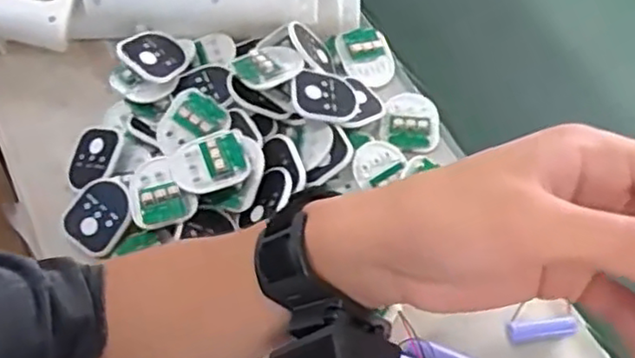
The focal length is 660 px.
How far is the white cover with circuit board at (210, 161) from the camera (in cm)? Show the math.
Endpoints: (171, 175), (246, 152)
Actual size ≈ 6.0 cm
Size in the image = sqrt((246 - 171)^2 + (175 - 152)^2) = 78 px
Distance from the camera = focal length * actual size / size in the image = 660 * 6.0 / 78 = 50.8 cm
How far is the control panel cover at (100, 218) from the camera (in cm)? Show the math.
Endpoints: (123, 183), (77, 246)
Actual size ≈ 6.1 cm
Size in the image = sqrt((123 - 77)^2 + (246 - 183)^2) = 78 px
Distance from the camera = focal length * actual size / size in the image = 660 * 6.1 / 78 = 51.6 cm
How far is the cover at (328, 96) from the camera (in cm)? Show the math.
Endpoints: (290, 90), (358, 104)
Actual size ≈ 5.7 cm
Size in the image = sqrt((358 - 290)^2 + (104 - 90)^2) = 69 px
Distance from the camera = focal length * actual size / size in the image = 660 * 5.7 / 69 = 54.5 cm
